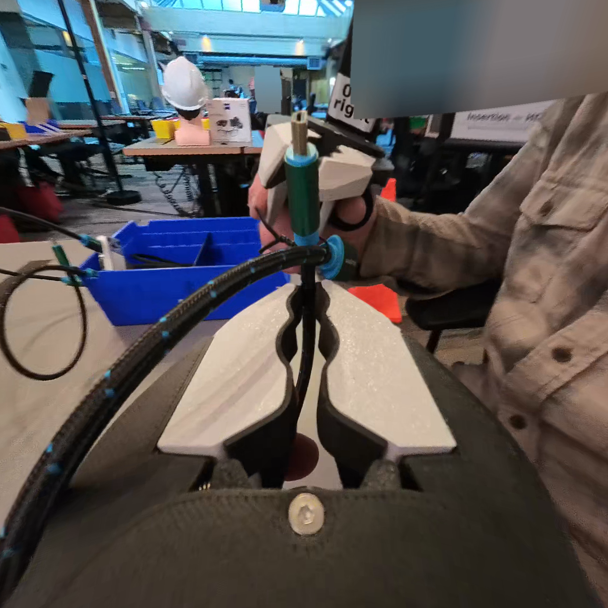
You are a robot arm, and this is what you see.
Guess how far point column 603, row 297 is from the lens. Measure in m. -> roughly 0.217 meters
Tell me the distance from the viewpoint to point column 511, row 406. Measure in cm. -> roughly 25.6 centimeters
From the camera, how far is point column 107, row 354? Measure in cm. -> roughly 41.4 centimeters
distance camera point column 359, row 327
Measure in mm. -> roughly 97 millimeters
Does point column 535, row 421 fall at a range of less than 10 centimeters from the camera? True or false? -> false
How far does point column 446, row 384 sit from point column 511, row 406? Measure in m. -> roughly 0.242 meters
